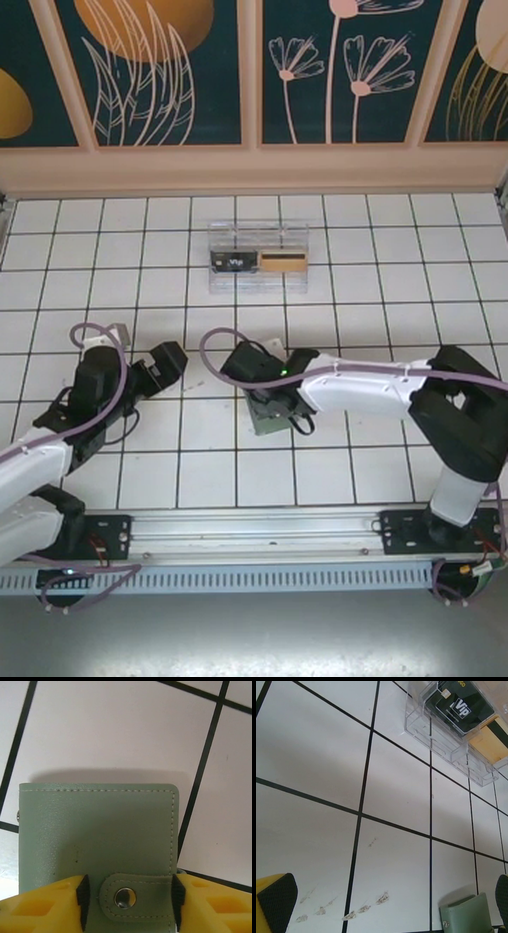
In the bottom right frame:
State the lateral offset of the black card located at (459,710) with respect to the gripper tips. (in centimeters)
For the black card located at (459,710): 8.7 cm to the right.
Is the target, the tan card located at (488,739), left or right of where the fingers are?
Easy: right.
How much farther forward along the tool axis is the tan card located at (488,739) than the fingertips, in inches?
Approximately 10.5 in.
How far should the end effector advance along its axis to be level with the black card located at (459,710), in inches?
The black card located at (459,710) is 9.4 in ahead.
